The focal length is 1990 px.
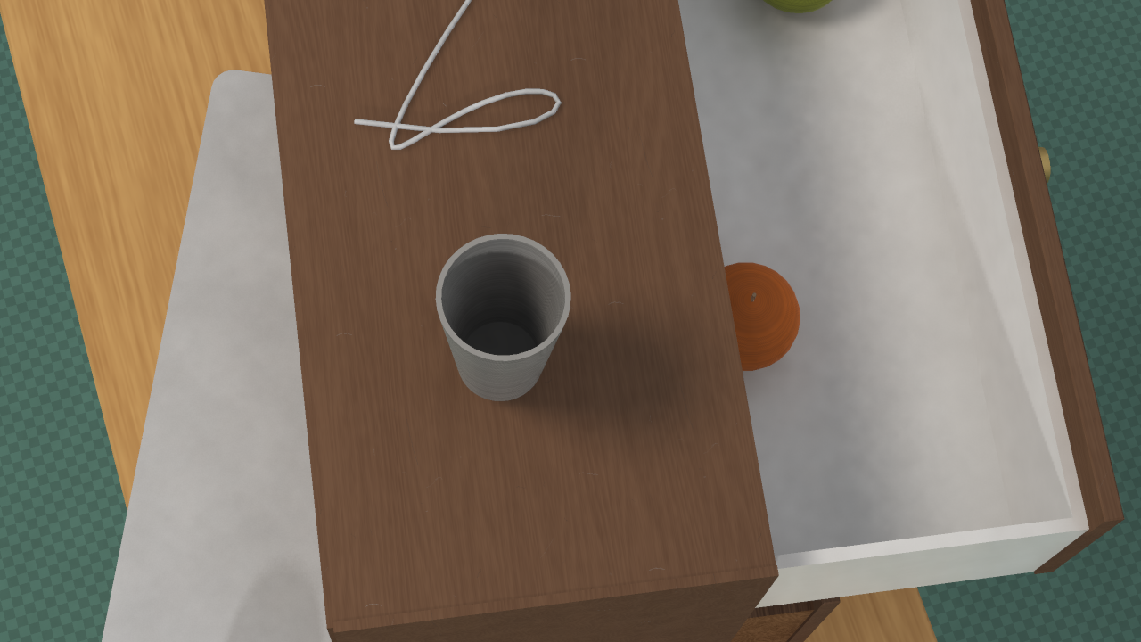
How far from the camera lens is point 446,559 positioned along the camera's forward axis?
1106mm

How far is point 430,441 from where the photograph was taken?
1127 millimetres

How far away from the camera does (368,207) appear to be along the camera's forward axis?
1.17m

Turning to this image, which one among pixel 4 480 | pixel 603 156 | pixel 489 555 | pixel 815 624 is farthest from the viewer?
pixel 4 480

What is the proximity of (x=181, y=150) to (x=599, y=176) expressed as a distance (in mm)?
467

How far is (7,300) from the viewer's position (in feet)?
8.00

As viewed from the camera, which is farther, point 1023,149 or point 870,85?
point 870,85

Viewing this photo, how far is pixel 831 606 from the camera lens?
1291mm

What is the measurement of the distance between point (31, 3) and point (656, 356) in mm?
681

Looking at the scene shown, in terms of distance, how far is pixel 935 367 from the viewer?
1.32m

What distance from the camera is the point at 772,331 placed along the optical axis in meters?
1.26

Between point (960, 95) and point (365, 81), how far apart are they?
1.277 feet

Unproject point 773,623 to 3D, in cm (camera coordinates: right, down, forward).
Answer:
(13.6, 20.3, 133.6)

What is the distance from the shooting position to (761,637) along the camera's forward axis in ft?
4.55

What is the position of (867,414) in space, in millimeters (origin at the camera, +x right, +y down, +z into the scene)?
(195, 61, 1309)

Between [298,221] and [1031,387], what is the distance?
1.494 ft
